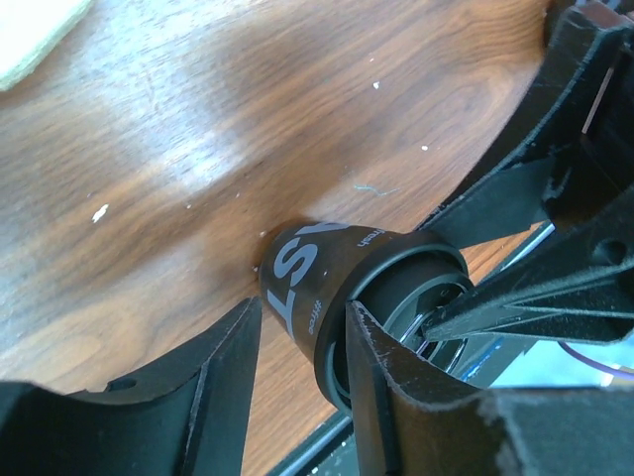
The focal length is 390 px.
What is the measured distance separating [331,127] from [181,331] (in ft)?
0.486

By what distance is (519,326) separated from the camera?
16.7 cm

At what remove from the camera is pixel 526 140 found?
0.494 feet

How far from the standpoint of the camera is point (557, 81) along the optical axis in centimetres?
14.0

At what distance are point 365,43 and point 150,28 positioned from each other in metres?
0.121

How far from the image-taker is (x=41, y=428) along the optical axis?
0.117 ft

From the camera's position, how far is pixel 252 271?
0.763 ft

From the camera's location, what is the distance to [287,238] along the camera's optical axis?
0.219m

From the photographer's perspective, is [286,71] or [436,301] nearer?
[436,301]

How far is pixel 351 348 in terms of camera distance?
0.117 m

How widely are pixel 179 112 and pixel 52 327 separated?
118 millimetres

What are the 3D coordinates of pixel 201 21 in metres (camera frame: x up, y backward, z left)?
(0.102, -0.178, 0.057)

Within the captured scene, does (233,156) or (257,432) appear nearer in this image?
(233,156)

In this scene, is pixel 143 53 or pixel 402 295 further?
pixel 143 53

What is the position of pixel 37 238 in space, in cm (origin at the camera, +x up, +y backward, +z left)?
(0.1, -16.7, 12.5)

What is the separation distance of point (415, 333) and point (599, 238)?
0.077 meters

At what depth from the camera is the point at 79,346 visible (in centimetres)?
19.0
